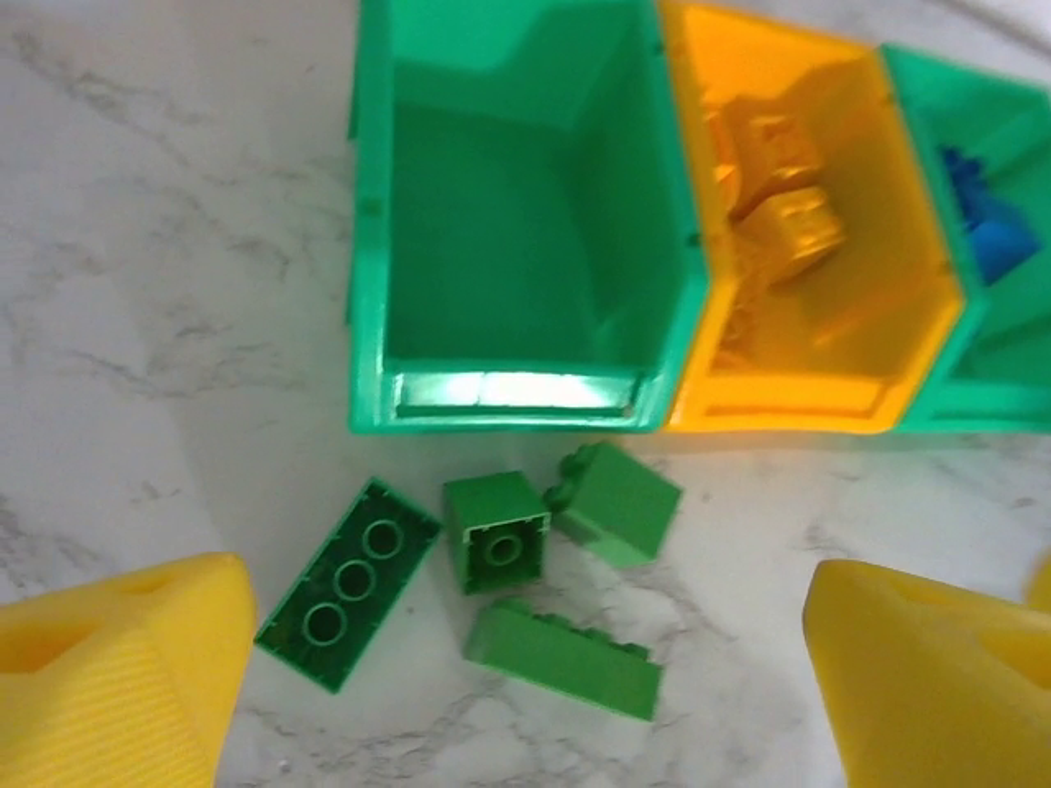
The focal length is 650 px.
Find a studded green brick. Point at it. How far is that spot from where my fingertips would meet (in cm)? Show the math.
Where the fingertips would meet: at (529, 591), depth: about 9.5 cm
Studded green brick: at (498, 521), depth: about 22.3 cm
Forward = object depth - fingertip depth = 22.3 - 9.5 = 12.8 cm
Right of the fingertips: about -1.0 cm
Down from the fingertips: about 1.5 cm
Straight-line distance = sqrt(forward^2 + right^2 + down^2) = sqrt(12.8^2 + (-1.0)^2 + 1.5^2) = 12.9 cm
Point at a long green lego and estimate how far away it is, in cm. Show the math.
Position in the image: (334, 608)
Edge pixels: (294, 667), (405, 500)
Size in the image = sqrt((405 - 294)^2 + (667 - 500)^2) = 201 px
Actual size: about 6.2 cm
Distance = focal length * actual size / size in the image = 650 * 6.2 / 201 = 20.0 cm
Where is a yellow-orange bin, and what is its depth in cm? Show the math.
Position in the image: (833, 307)
Edge pixels: (811, 32), (815, 429)
Size in the image = sqrt((815 - 811)^2 + (429 - 32)^2) = 397 px
Actual size: about 18.0 cm
Distance = focal length * actual size / size in the image = 650 * 18.0 / 397 = 29.5 cm
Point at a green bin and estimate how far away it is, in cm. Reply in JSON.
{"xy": [531, 279], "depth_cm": 29.2}
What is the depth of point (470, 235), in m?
0.290
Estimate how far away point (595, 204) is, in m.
0.289
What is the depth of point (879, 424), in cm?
28.4
